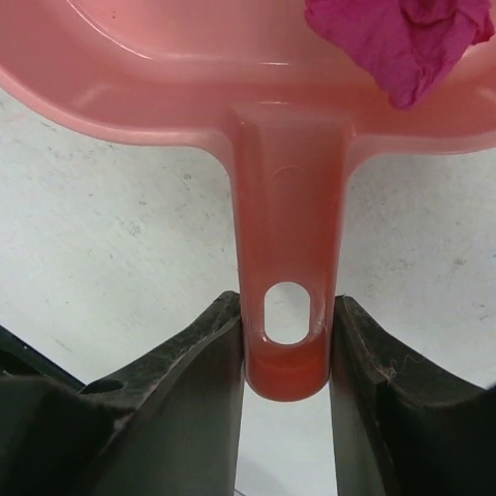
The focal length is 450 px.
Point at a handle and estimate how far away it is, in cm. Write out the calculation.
Position in the image: (287, 171)
Edges: (238, 253), (337, 253)
Apparent span = 337 − 238 = 99 px
Actual span ≈ 2.5 cm
Depth = focal length × actual span ÷ apparent span = 450 × 2.5 ÷ 99 = 11.4 cm
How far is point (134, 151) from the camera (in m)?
0.140
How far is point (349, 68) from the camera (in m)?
0.111
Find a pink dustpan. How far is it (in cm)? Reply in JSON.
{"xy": [209, 74], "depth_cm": 11.4}
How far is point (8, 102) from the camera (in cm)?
13.0
